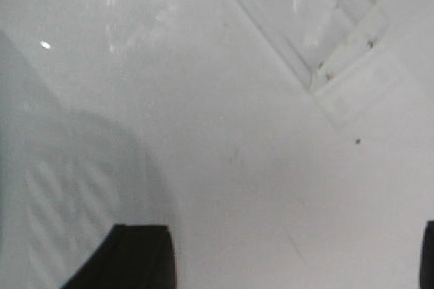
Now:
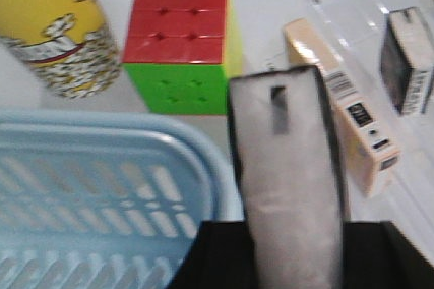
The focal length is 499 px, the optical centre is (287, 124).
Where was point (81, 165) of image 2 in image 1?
out of view
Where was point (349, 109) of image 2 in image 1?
out of view
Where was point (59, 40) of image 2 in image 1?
out of view
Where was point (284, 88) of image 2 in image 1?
out of view
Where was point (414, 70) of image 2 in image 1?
out of view
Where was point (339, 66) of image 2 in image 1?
out of view
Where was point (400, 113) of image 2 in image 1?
out of view
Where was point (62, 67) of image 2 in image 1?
out of view
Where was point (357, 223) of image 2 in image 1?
on the gripper
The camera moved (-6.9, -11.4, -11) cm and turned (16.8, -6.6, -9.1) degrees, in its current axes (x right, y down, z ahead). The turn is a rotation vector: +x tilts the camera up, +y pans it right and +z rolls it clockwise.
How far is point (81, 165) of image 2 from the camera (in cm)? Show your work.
Same point in image 1: out of view, so can't triangulate
Estimated depth ≈ 31.7 cm
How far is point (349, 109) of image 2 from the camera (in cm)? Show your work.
Same point in image 1: out of view, so can't triangulate
Estimated depth ≈ 40.2 cm
